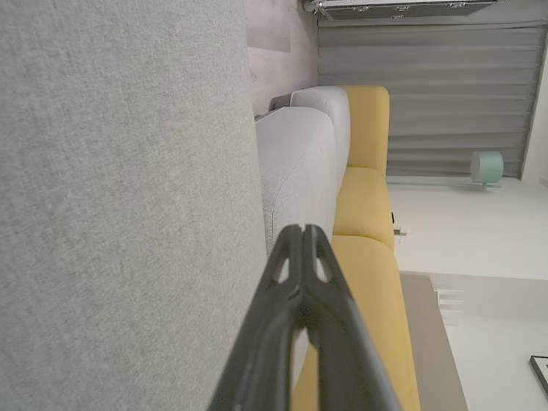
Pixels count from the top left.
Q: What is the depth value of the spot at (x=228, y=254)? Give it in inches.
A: The distance from the camera to the spot at (x=228, y=254) is 11.0 inches.
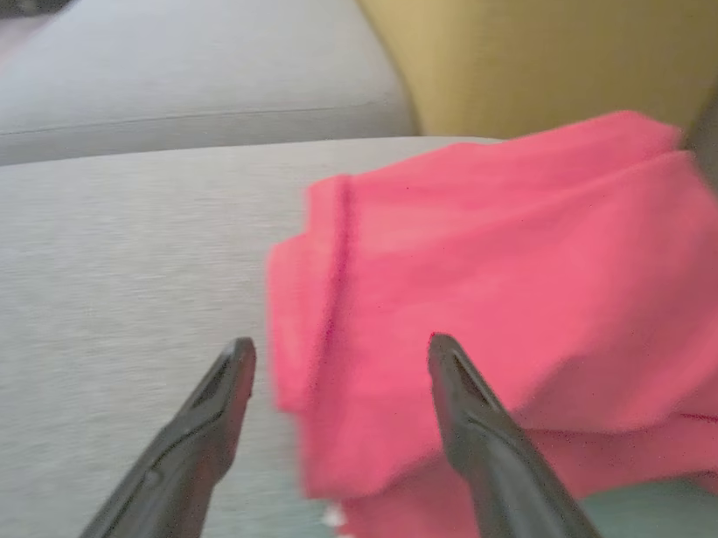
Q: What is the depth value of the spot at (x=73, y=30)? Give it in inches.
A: The distance from the camera to the spot at (x=73, y=30) is 24.3 inches.
